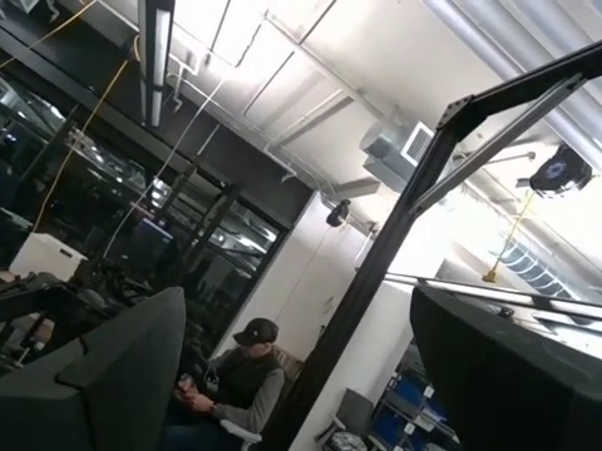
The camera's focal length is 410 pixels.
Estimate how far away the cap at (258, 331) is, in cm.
261.2
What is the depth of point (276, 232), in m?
5.360
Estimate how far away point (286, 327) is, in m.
5.056
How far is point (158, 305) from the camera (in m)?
0.091
